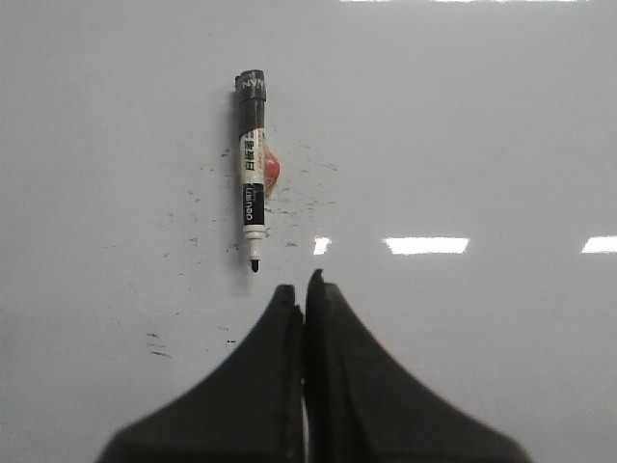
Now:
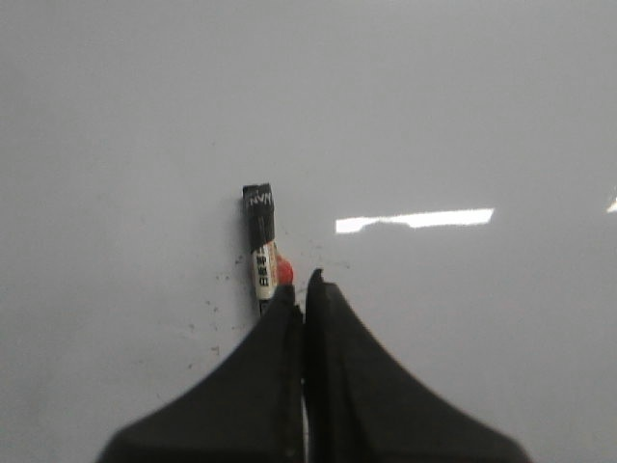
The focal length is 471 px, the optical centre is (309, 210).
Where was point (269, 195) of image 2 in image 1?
[262, 82]
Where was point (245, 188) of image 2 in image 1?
[237, 77]
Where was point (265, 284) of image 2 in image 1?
[251, 168]
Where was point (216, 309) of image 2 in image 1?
[198, 199]
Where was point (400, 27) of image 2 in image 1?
out of view
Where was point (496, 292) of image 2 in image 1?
[482, 206]
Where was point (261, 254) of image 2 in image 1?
[250, 138]
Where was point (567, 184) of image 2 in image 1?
[556, 108]
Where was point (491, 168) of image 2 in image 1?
[483, 85]
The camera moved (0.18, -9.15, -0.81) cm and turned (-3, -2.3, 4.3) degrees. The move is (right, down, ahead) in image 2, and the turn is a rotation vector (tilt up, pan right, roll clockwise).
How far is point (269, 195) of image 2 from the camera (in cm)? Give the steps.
Match in image 1: (262, 82)
Lens distortion: small
Corrected for the turn = (262, 82) rotated by (3, 2.3, -4.3) degrees = (270, 59)
Shift in y = 59 - 195 = -136 px
Pixels from centre = 59 - 210 = -151 px
Depth = (focal length × move down - pixels from centre × move ahead) / shift = (471 × (-9.15) - (-151) × (-0.81)) / (-136) = (-4309.65 - 122.31) / (-136) = -4431.96 / (-136) = 32.6 cm
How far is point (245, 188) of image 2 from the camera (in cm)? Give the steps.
Match in image 1: (237, 77)
Lens distortion: small
Corrected for the turn = (237, 77) rotated by (3, 2.3, -4.3) degrees = (244, 56)
Shift in y = 56 - 188 = -132 px
Pixels from centre = 56 - 210 = -154 px
Depth = (focal length × move down - pixels from centre × move ahead) / shift = (471 × (-9.15) - (-154) × (-0.81)) / (-132) = (-4309.65 - 124.74) / (-132) = -4434.39 / (-132) = 33.6 cm
